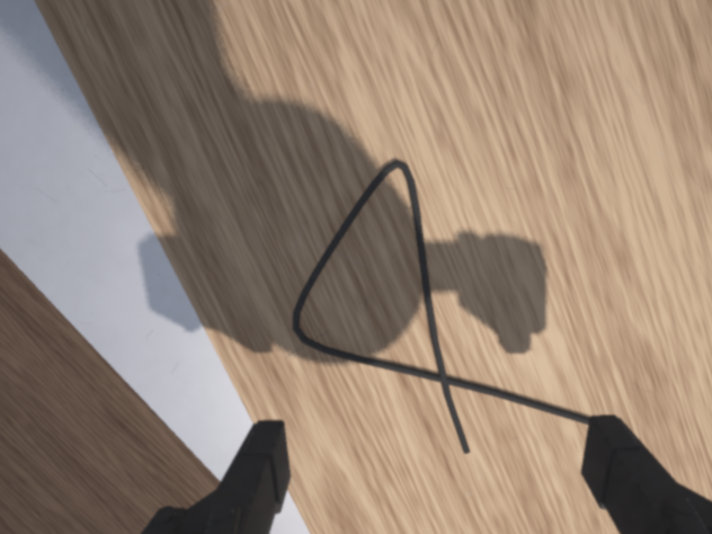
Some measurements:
### Find the distance between the spot at pixel column 234, row 47 and the spot at pixel column 367, row 149. (in cm)
~7.1 cm.

### Find the distance between the spot at pixel column 26, row 522 and the spot at pixel column 304, row 142. (in cm)
~156.6 cm.

### Find the distance between the spot at pixel column 99, row 364 and the spot at pixel column 578, row 481. (in cm)
~120.3 cm.

### Please identify which of the spot at pixel column 26, row 522 and the spot at pixel column 367, row 149 is nearest the camera.
The spot at pixel column 367, row 149.

